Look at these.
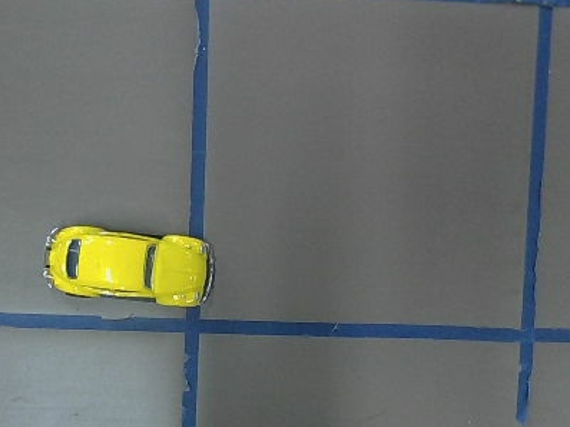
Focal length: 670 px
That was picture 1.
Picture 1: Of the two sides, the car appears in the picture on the left.
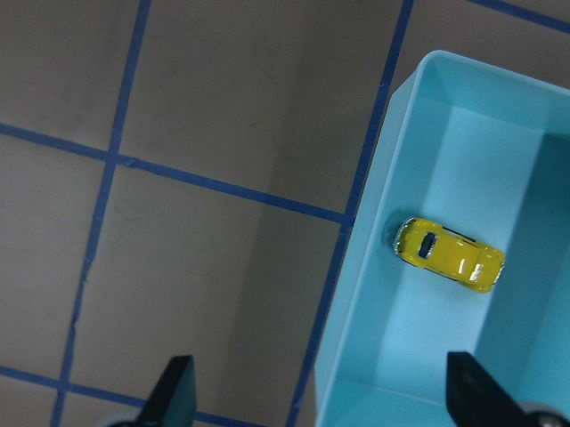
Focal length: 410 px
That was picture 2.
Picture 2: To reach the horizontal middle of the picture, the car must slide left.
